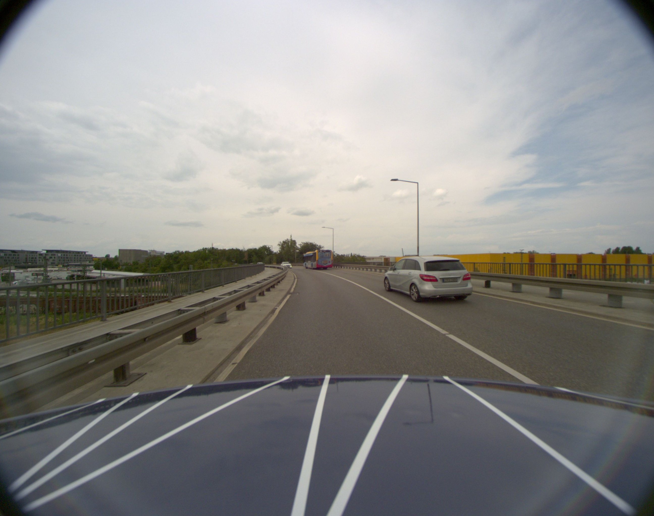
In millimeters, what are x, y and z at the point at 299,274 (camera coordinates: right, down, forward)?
(-3323, 1607, 26935)

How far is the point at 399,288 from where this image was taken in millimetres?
8931

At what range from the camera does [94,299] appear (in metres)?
5.14

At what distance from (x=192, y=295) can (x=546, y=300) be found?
12469mm

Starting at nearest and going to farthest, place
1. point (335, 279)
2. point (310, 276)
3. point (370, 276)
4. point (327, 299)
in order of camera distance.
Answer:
point (327, 299) → point (335, 279) → point (370, 276) → point (310, 276)

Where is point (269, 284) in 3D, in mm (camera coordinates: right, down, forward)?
(-2399, 980, 9403)

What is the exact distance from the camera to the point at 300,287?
45.6ft

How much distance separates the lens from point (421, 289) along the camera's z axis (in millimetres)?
7072

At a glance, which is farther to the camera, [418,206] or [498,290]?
[418,206]

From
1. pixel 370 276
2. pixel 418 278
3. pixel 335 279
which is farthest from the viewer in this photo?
pixel 370 276

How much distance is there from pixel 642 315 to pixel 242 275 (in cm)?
1720

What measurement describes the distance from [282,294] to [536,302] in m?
9.44

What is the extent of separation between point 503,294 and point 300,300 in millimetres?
7896

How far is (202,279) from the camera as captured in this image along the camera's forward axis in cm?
1004

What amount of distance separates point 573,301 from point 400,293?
201 inches

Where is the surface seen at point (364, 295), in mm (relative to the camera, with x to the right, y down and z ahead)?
(1627, 1562, 10228)

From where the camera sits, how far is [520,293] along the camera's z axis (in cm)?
823

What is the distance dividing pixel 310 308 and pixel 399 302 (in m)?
3.24

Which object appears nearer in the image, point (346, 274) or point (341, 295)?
point (341, 295)

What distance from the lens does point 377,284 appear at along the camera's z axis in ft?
46.0

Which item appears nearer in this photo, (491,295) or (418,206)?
(491,295)

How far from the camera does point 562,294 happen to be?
269 inches

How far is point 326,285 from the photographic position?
50.9 ft
